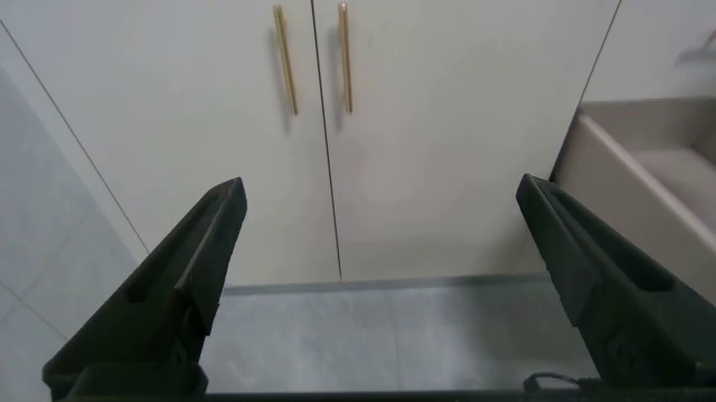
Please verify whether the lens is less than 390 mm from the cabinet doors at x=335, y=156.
no
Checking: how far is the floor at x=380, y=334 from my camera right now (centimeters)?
Its depth is about 86.5 cm.
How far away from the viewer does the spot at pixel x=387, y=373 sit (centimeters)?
It's 80.6 cm away.
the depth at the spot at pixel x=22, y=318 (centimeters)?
Approximately 51.1 cm.
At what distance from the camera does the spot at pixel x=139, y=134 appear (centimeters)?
Estimated at 57.1 cm.
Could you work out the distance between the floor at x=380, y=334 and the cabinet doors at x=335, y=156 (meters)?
About 0.469 m, straight-line.
